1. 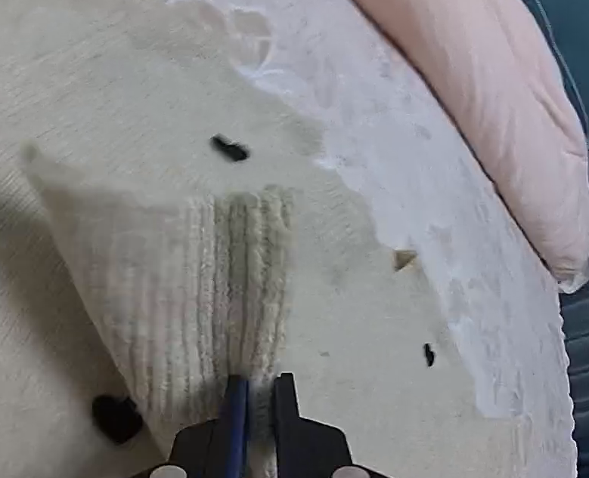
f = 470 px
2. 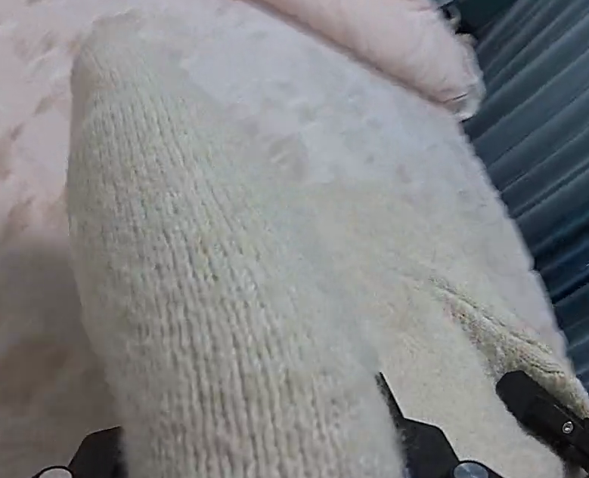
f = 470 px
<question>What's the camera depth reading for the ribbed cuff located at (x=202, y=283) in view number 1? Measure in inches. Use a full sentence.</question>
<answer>The camera is separated from the ribbed cuff located at (x=202, y=283) in view number 1 by 5.0 inches.</answer>
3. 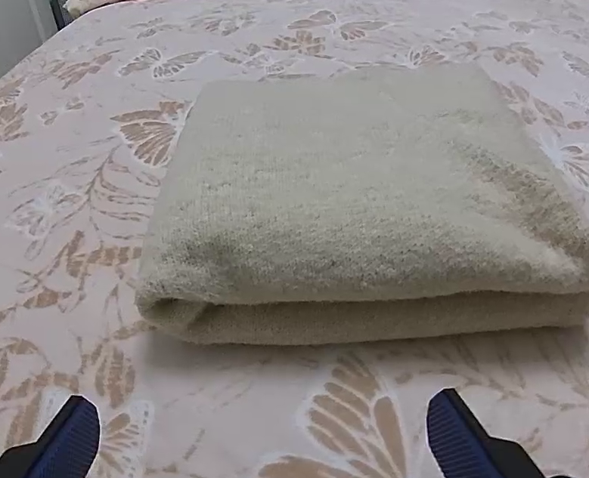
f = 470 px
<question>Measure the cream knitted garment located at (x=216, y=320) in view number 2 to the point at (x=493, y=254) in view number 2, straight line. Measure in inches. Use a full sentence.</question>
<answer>From the cream knitted garment located at (x=216, y=320) in view number 2 to the point at (x=493, y=254) in view number 2 it is 43.2 inches.</answer>
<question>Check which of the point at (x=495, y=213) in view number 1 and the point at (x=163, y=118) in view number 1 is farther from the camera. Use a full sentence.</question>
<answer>Looking at the point at (x=495, y=213) in view number 1 and the point at (x=163, y=118) in view number 1, the one further back is the point at (x=495, y=213) in view number 1.</answer>
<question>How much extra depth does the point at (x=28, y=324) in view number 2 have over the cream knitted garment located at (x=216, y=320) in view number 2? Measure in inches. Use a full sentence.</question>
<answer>The additional distance from the camera to the point at (x=28, y=324) in view number 2, beyond the cream knitted garment located at (x=216, y=320) in view number 2, is 7.6 inches.</answer>
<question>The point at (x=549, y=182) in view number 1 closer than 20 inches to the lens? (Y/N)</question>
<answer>N</answer>
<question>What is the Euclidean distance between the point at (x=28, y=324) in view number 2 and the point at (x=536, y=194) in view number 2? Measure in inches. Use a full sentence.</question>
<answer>The point at (x=28, y=324) in view number 2 and the point at (x=536, y=194) in view number 2 sit about 76.8 inches from each other.</answer>
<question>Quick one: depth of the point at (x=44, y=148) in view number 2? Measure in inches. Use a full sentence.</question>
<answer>The distance from the camera to the point at (x=44, y=148) in view number 2 comes out to 14.6 inches.</answer>
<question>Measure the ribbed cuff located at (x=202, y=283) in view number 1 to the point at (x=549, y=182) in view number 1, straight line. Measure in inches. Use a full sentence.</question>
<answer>The ribbed cuff located at (x=202, y=283) in view number 1 and the point at (x=549, y=182) in view number 1 are 43.4 inches apart.</answer>
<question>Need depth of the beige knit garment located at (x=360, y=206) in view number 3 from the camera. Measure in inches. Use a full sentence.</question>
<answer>The distance between the lens and the beige knit garment located at (x=360, y=206) in view number 3 is 8.4 inches.</answer>
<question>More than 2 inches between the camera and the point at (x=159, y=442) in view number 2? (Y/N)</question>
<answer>Y</answer>
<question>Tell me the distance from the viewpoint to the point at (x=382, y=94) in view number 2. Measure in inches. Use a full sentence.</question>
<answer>The camera sees the point at (x=382, y=94) in view number 2 at a depth of 46.8 inches.</answer>
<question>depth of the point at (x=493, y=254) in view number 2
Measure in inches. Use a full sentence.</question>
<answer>The distance from the camera to the point at (x=493, y=254) in view number 2 is 41.8 inches.</answer>
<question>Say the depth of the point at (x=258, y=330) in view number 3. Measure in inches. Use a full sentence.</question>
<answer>The depth of the point at (x=258, y=330) in view number 3 is 8.9 inches.</answer>
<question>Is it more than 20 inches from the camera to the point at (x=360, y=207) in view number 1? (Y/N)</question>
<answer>N</answer>
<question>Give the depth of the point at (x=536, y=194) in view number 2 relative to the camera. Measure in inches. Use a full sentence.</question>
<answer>The camera sees the point at (x=536, y=194) in view number 2 at a depth of 70.3 inches.</answer>
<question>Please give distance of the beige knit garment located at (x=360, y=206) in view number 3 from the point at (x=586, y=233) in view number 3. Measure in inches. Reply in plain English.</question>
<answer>Straight-line distance, the beige knit garment located at (x=360, y=206) in view number 3 to the point at (x=586, y=233) in view number 3: 4.4 inches.</answer>
